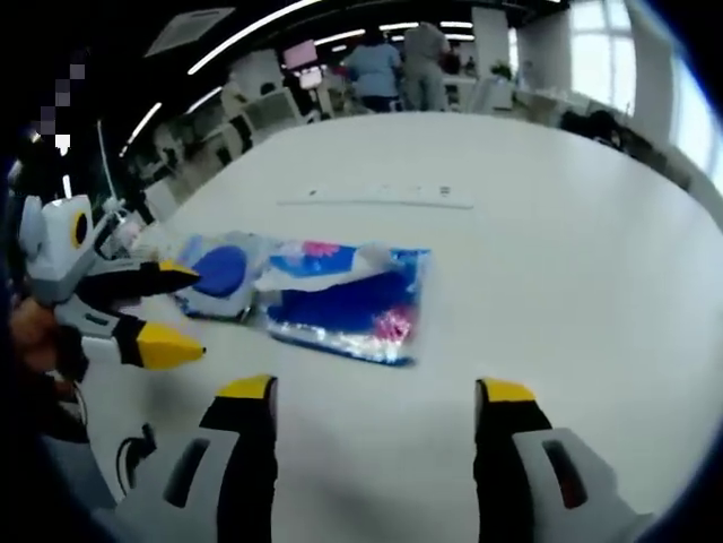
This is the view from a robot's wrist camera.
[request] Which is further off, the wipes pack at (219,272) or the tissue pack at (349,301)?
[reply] wipes pack
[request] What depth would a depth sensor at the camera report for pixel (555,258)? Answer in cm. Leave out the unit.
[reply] 19.7
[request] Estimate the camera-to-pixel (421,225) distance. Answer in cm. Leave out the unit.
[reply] 25.9
